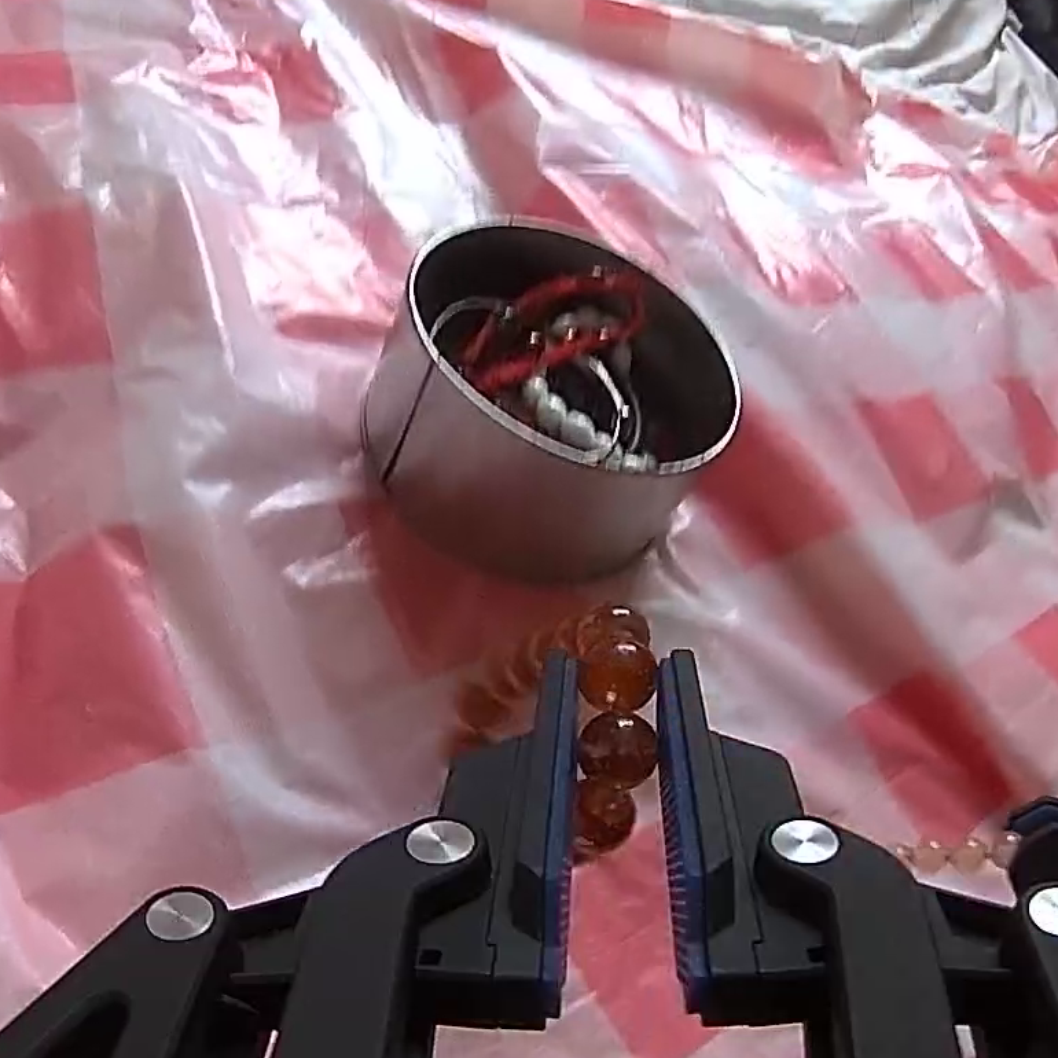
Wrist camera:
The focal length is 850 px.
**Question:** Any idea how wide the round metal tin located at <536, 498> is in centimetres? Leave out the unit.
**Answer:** 8.4

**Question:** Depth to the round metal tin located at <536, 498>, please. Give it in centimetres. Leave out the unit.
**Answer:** 20.1

